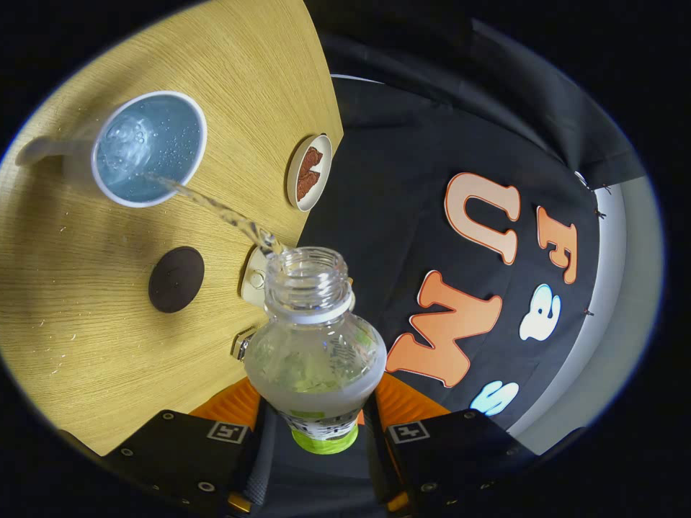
1. Hey, which is nearer the camera, the dark round coaster at 176,279 or the small white dish at 309,173?
The dark round coaster is the nearer one.
2. Which would the camera see as farther away: the surface at 377,302 or the white cup at 150,147?
The surface at 377,302, by depth.
3. Out of the surface at 153,348 and the surface at 449,406, which one is the farther away?
The surface at 449,406 is the farther one.
4. What's the depth of the surface at 194,183 in this frame?
About 23.5 cm from the camera.
5. Can you measure the dark round coaster at 176,279 to the small white dish at 309,173?
That's roughly 40.3 cm.
6. Which of these two is further from the camera: the surface at 185,285, the surface at 421,288?
The surface at 421,288, I'd say.
7. Range to the surface at 228,343?
Approximately 46.0 cm.
